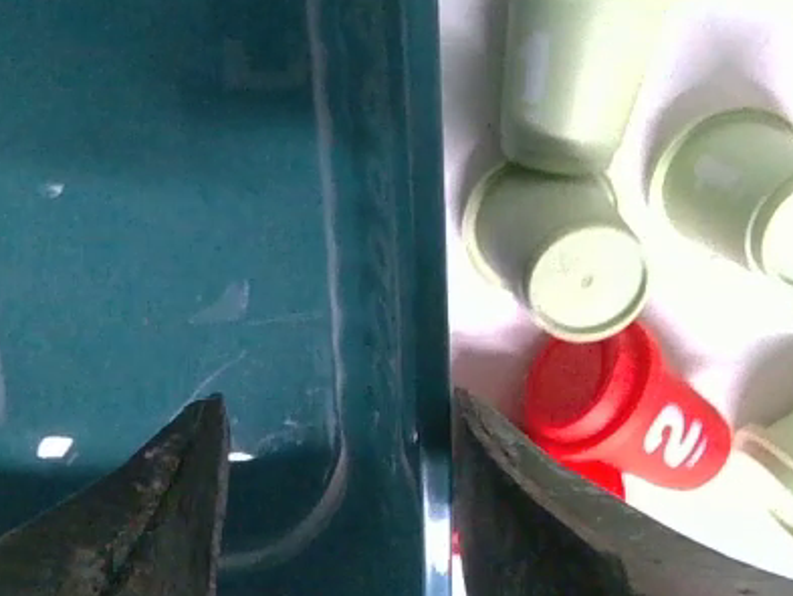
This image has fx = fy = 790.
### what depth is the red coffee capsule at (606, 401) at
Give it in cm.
17.0 centimeters

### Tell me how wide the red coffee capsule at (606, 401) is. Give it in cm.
3.3 centimeters

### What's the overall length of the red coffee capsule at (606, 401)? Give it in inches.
1.8 inches

